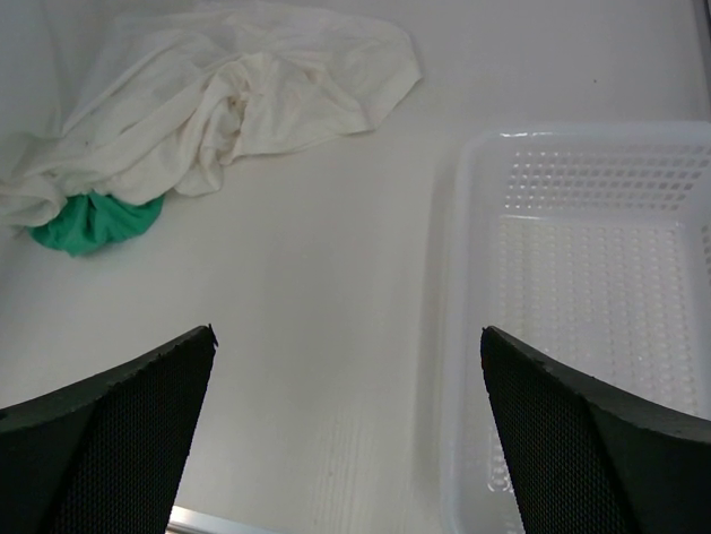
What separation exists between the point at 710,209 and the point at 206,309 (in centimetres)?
51.3

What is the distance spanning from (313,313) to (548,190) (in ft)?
0.88

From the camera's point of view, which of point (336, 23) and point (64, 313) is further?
point (336, 23)

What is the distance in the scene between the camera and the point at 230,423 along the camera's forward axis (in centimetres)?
44.2

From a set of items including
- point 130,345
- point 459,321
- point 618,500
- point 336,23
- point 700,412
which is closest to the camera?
point 618,500

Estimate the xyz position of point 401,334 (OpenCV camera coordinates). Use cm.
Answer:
(4.7, 6.8, 44.9)

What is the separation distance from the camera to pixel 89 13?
554 millimetres

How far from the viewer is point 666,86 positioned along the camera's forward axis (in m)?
0.50

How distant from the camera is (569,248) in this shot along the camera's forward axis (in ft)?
1.48

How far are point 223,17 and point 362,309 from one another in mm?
496

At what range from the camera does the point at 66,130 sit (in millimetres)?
523

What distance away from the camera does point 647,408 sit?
0.269 ft

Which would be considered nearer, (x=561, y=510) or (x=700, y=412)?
(x=561, y=510)

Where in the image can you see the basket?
(468, 280)

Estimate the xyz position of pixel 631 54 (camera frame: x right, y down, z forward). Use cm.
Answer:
(32.9, -25.2, 52.5)

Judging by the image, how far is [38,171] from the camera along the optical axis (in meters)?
0.51

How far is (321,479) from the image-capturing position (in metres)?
0.41

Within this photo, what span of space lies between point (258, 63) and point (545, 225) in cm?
39.5
